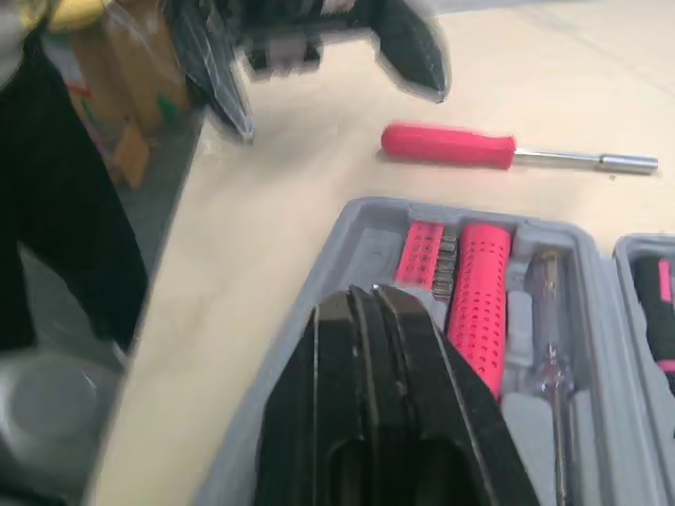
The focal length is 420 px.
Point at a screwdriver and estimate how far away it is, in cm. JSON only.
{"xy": [420, 142], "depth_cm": 28.7}
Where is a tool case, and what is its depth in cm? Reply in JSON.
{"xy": [622, 403], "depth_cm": 13.7}
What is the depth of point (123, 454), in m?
0.161
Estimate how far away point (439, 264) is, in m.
0.199
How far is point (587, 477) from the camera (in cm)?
12.5
